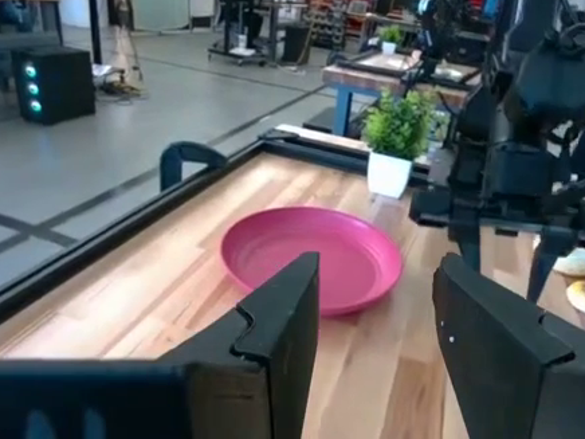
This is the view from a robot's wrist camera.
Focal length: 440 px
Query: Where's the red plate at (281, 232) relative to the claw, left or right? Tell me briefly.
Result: My answer: left.
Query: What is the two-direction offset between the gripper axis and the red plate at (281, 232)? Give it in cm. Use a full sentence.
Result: It's 9.1 centimeters to the left and 16.3 centimeters down in the gripper's frame.
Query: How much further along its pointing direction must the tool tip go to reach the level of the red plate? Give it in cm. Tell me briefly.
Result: 39.4 centimeters more.
